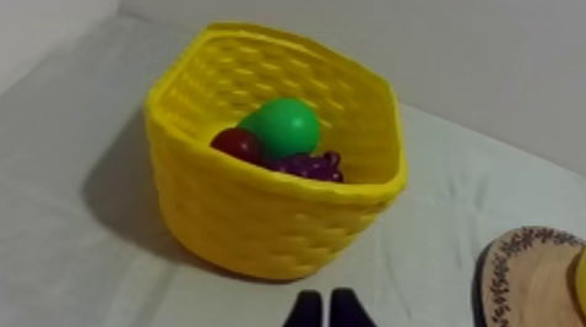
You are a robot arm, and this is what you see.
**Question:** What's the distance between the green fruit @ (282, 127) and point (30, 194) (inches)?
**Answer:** 9.3 inches.

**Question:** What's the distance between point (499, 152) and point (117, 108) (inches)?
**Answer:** 20.4 inches.

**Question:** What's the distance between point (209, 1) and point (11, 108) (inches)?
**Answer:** 13.4 inches.

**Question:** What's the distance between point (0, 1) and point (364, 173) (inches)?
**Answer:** 16.9 inches.

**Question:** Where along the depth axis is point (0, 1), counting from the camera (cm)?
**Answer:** 42.9 centimetres.

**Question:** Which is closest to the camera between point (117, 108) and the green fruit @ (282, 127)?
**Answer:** The green fruit @ (282, 127).

